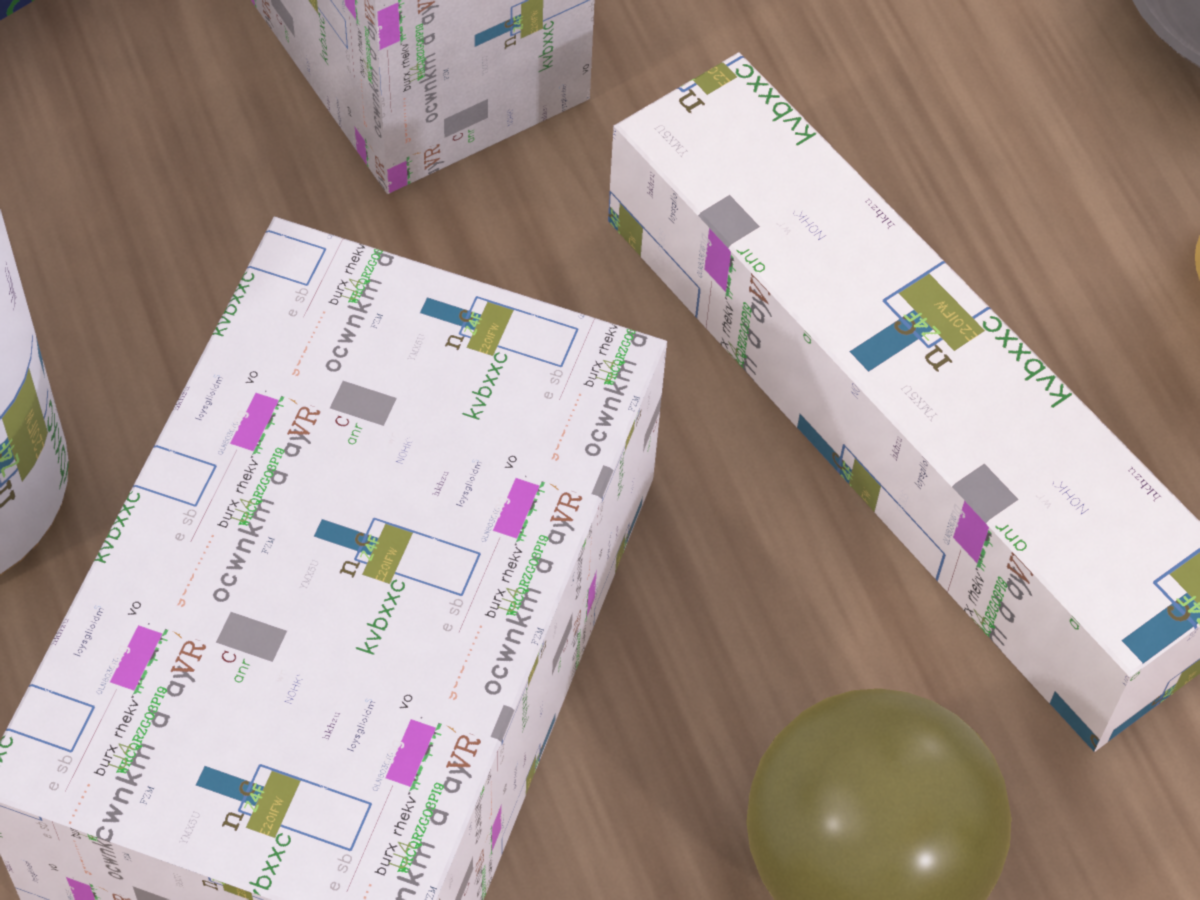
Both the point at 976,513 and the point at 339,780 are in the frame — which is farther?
the point at 976,513

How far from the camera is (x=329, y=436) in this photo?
22.32 inches

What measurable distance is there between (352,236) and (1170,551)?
224mm

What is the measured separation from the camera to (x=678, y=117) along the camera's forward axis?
2.106 ft

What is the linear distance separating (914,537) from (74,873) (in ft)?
0.69

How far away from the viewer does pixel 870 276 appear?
0.62m

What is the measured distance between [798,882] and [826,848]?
0.038ft

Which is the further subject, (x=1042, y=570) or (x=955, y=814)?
(x=1042, y=570)

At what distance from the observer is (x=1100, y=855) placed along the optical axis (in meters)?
0.59

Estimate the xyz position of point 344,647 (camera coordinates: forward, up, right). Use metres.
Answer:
(0.541, -0.041, -0.053)

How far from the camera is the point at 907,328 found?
2.009 feet

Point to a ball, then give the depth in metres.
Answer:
(878, 804), 0.536 metres

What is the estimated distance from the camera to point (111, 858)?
527mm

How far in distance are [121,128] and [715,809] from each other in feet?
0.80

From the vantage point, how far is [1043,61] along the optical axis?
2.323 ft

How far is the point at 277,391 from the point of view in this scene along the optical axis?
1.878 ft

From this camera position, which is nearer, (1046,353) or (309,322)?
(309,322)

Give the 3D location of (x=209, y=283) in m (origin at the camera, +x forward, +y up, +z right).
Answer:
(0.663, 0.042, -0.099)
